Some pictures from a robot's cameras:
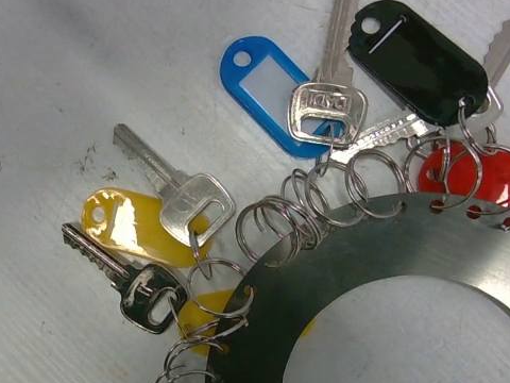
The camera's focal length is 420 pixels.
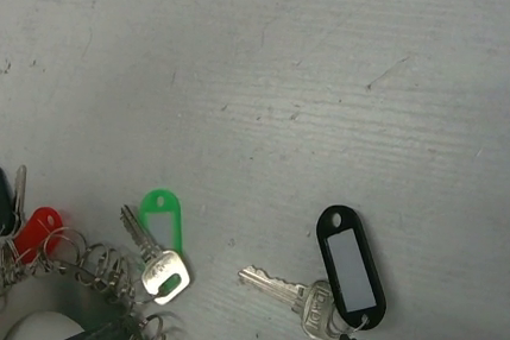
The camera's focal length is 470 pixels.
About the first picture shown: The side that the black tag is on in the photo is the right.
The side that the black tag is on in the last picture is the right.
